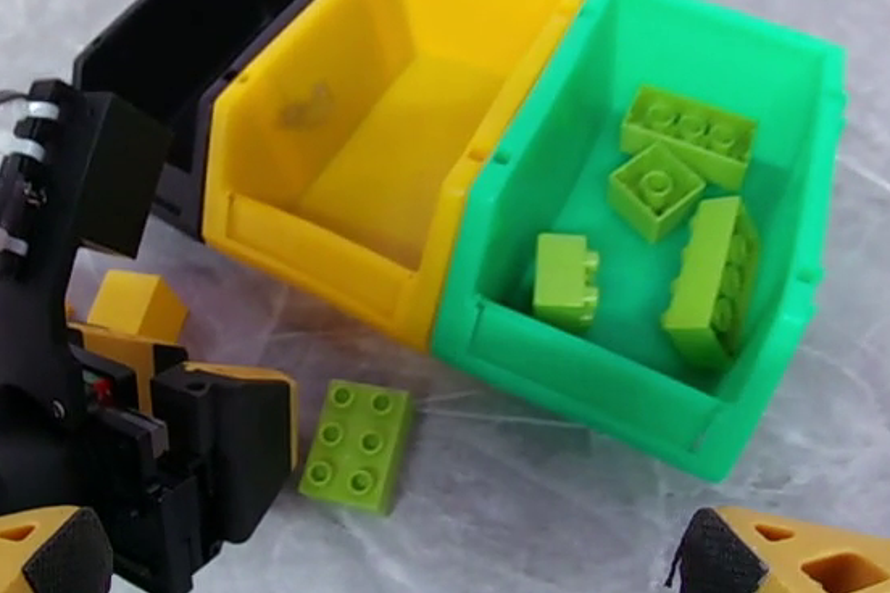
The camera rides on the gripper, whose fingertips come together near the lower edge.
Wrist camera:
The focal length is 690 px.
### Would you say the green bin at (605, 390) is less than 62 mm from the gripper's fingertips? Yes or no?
no

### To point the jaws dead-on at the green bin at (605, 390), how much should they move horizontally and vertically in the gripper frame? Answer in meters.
right: 0.071 m / down: 0.066 m

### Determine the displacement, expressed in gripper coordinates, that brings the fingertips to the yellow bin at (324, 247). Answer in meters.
left: 0.027 m / down: 0.049 m / forward: 0.179 m

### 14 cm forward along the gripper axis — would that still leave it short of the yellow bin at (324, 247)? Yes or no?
yes

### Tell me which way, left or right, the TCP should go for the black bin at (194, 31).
left

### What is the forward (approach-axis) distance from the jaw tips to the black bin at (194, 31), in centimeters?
35.0 cm

